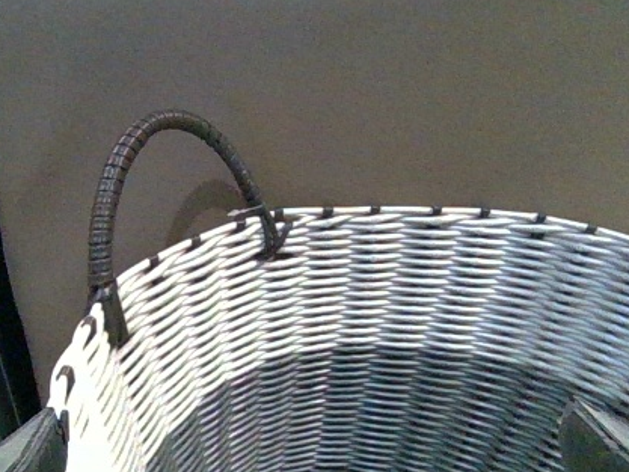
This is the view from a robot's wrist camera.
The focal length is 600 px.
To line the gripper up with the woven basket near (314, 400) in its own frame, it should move 0.04 metres right and 0.21 metres down.
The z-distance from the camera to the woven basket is 0.42 metres.
